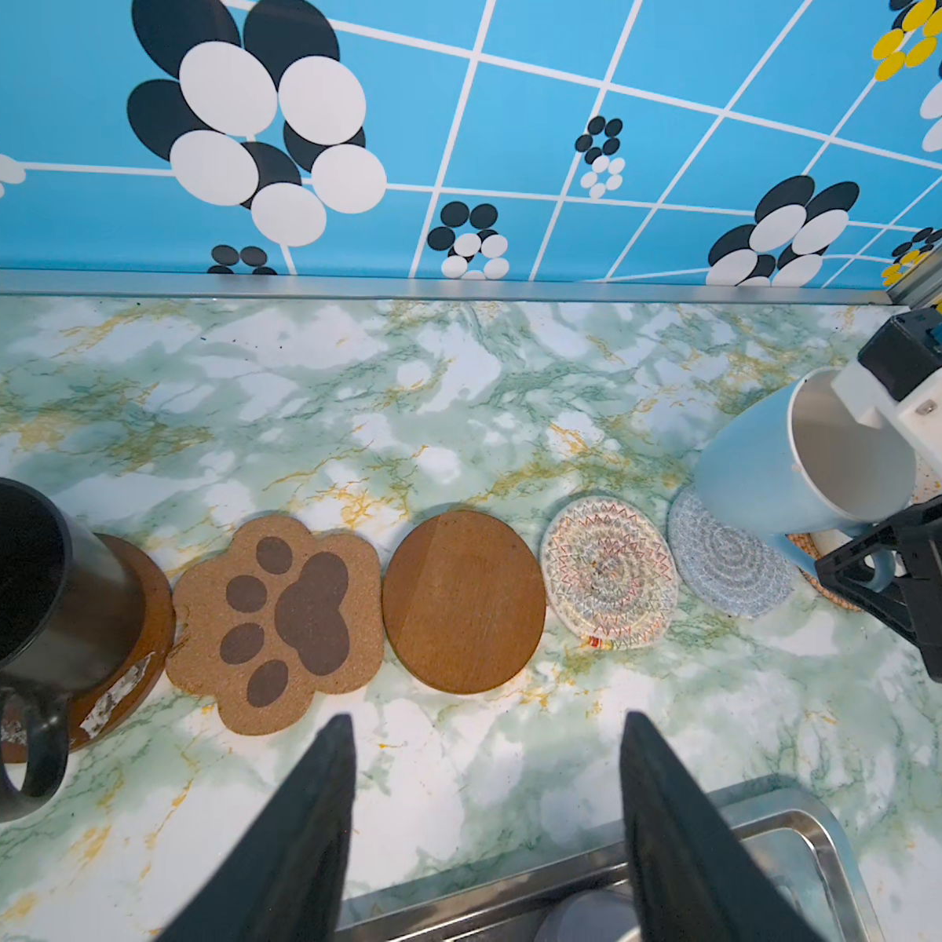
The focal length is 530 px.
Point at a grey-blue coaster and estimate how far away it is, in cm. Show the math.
Pixel: (727, 564)
Edges: (666, 523), (780, 604)
Span in pixels = √((780 - 666)² + (604 - 523)²) = 140 px
Real span ≈ 10.3 cm
Depth = focal length × real span / span in pixels = 530 × 10.3 / 140 = 39.0 cm
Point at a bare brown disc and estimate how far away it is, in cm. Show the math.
Pixel: (465, 599)
Edges: (393, 649), (534, 555)
Span in pixels = √((534 - 393)² + (649 - 555)²) = 169 px
Real span ≈ 11.1 cm
Depth = focal length × real span / span in pixels = 530 × 11.1 / 169 = 34.8 cm
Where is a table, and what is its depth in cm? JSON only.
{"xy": [107, 390], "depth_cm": 36.0}
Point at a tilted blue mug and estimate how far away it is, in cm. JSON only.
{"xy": [751, 472], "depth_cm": 31.0}
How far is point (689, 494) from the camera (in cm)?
42.9
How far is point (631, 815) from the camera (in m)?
0.085
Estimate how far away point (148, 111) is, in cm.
33.5
